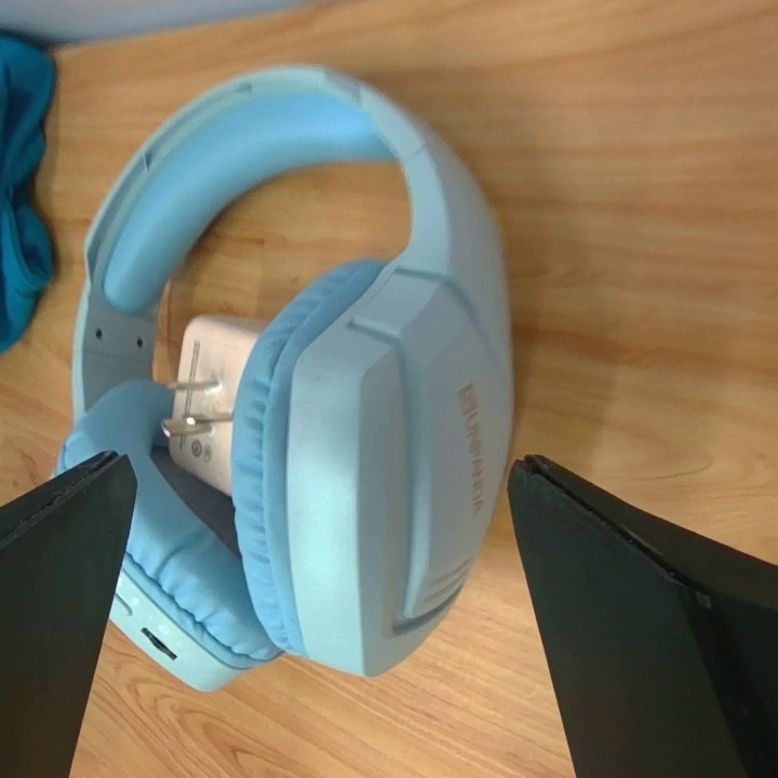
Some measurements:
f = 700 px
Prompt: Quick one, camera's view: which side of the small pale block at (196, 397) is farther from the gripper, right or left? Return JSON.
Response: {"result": "left"}

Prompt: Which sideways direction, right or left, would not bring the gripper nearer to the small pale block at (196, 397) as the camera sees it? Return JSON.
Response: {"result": "right"}

